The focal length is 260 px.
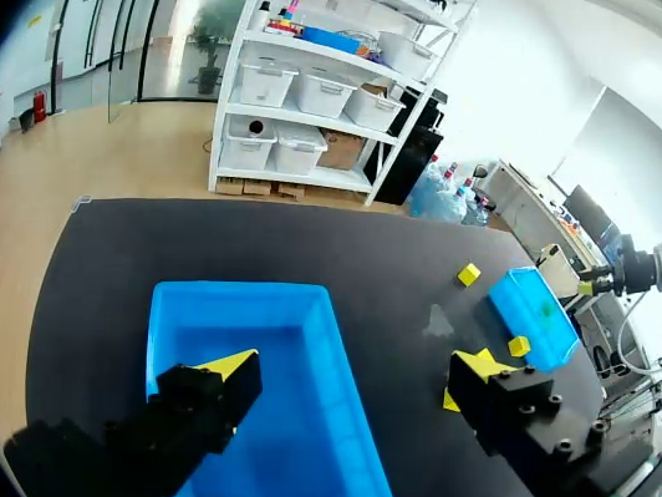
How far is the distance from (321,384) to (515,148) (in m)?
3.28

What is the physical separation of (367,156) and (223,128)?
43.22 inches

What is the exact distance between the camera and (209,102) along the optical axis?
2370mm

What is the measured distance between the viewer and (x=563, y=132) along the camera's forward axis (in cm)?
214.3

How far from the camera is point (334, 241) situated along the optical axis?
42.3 cm

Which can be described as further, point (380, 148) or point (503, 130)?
point (503, 130)

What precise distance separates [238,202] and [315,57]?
1.50 metres

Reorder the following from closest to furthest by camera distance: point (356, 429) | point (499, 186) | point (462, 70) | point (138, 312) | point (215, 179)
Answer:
1. point (356, 429)
2. point (138, 312)
3. point (215, 179)
4. point (462, 70)
5. point (499, 186)

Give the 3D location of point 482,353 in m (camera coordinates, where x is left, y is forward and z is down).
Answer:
(-0.222, 0.319, 0.155)

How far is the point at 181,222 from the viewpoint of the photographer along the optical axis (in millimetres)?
343

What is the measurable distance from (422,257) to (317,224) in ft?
0.68

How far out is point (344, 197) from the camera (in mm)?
1865

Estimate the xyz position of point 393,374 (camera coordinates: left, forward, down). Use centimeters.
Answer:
(-7.6, 29.1, 15.5)

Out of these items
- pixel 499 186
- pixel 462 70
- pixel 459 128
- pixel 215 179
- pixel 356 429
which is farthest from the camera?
pixel 499 186

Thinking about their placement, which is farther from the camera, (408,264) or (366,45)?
(366,45)

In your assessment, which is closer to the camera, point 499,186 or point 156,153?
point 156,153

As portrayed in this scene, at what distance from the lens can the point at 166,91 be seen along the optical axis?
2075 mm

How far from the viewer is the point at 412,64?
1.16m

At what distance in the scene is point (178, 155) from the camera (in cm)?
159.8

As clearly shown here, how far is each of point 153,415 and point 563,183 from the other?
3.85 metres

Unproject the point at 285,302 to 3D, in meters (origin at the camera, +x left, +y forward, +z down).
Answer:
(0.046, 0.256, 0.053)

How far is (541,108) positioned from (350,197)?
100.54 inches

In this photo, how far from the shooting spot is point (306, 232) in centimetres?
41.6
